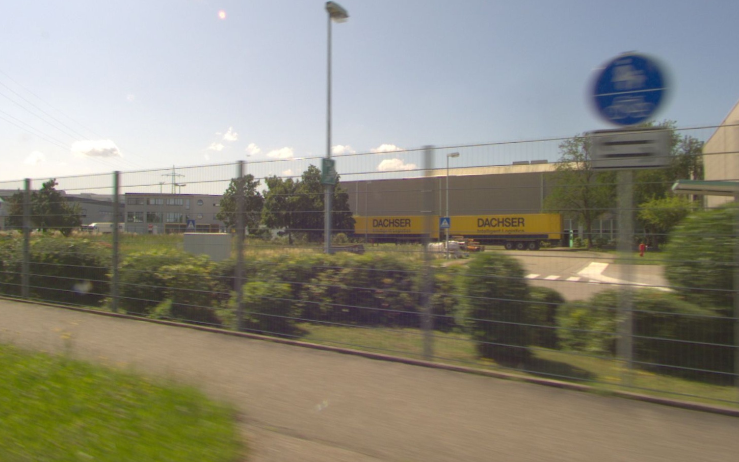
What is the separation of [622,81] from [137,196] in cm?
625

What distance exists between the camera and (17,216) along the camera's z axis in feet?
28.4

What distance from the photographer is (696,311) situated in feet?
20.2

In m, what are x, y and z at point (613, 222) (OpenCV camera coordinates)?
(32.26, -1.24, 69.09)

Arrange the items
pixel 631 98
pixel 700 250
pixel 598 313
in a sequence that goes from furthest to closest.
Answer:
pixel 598 313
pixel 700 250
pixel 631 98

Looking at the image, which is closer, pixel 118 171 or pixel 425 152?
pixel 425 152

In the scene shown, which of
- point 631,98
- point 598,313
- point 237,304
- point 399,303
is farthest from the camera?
point 399,303

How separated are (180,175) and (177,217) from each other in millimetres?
560

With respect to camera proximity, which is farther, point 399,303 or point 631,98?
point 399,303

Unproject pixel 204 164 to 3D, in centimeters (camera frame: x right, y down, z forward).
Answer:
(-222, -85, 653)

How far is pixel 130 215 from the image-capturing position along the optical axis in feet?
23.7

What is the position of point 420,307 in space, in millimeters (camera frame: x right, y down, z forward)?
(1031, 1523, 10556)

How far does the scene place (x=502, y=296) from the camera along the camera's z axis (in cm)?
637

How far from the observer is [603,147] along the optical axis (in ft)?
14.4

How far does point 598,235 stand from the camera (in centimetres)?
7042

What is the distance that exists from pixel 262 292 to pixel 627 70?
5.40m

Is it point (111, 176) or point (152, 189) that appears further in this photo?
point (111, 176)

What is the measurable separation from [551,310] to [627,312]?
3.04 m

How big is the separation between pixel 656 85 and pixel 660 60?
207mm

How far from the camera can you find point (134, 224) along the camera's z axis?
7.13 m

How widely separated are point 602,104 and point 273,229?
12.1 feet

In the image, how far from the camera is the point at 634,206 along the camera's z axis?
179 feet

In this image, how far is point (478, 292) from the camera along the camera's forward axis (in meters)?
6.24
